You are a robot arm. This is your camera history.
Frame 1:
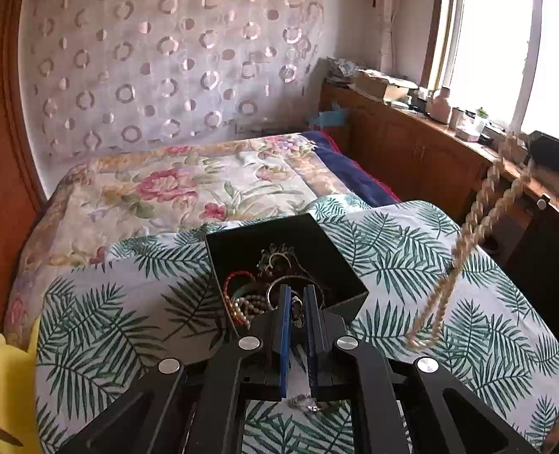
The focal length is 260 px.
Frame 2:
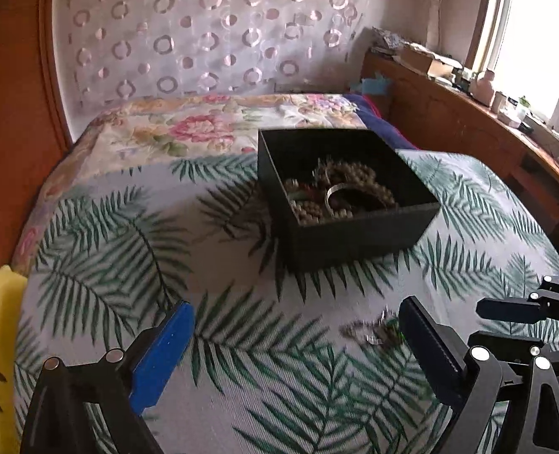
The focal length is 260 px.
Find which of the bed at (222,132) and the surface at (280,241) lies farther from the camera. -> The bed at (222,132).
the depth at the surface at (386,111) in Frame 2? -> 64.9 inches.
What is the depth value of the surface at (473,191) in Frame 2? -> 11.8 inches.
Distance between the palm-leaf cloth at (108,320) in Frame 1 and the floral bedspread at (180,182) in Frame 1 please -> 33.0 inches.
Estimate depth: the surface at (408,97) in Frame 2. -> 57.0 inches.
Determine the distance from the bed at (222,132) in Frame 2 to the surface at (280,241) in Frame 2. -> 32.5 inches.
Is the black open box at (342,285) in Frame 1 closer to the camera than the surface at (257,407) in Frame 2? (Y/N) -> N.
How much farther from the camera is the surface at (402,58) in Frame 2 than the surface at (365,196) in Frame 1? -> 17.2 inches.
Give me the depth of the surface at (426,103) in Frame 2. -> 51.8 inches.
